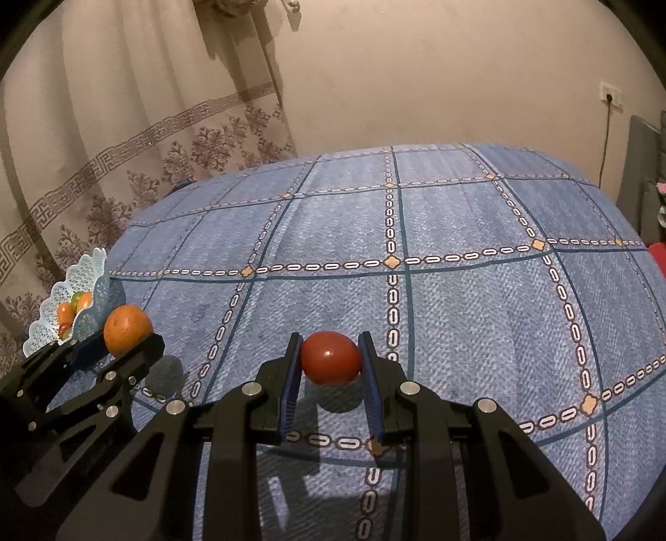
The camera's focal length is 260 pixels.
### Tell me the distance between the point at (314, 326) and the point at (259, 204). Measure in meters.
about 0.204 meters

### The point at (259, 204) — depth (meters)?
about 0.311 meters

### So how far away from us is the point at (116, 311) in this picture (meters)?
about 0.121 meters

